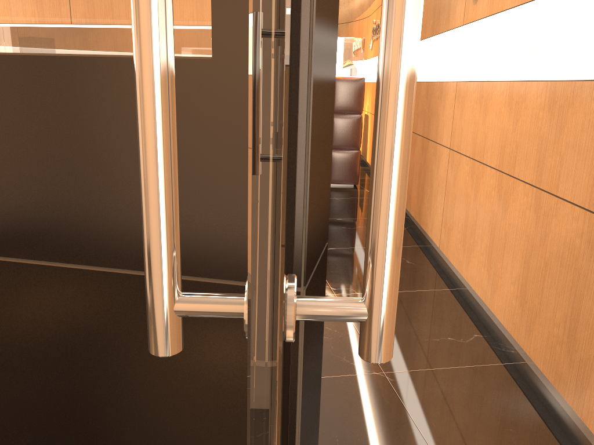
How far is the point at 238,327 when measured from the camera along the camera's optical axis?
1271mm

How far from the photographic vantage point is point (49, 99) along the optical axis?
47.8 inches

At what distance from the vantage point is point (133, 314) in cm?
132

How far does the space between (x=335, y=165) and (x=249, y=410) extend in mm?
6958

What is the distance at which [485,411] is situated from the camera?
2316 mm

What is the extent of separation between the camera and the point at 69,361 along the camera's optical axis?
4.59 ft

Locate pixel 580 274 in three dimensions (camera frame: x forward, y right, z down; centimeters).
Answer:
(215, 118, 22)

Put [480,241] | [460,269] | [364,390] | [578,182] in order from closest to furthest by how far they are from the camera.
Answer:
[578,182]
[364,390]
[480,241]
[460,269]

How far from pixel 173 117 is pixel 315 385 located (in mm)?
1365

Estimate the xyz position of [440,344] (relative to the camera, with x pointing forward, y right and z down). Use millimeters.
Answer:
(2905, 811, 690)

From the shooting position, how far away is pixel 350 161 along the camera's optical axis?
717 cm

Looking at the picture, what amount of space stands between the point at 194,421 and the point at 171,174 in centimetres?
120

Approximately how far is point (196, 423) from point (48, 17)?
1.06 m

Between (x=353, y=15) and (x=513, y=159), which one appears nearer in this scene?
(x=513, y=159)

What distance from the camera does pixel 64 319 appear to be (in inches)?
53.8

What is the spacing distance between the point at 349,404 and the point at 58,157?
1.68 metres

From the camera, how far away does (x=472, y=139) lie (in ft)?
11.6

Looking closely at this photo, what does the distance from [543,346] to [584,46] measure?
1363mm

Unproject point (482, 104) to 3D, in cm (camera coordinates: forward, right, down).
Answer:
(336, 122, -78)

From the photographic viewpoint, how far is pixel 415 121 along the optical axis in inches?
210

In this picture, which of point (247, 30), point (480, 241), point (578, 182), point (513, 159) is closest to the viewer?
point (247, 30)

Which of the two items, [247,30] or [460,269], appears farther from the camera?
[460,269]

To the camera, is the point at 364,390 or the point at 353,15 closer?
the point at 364,390
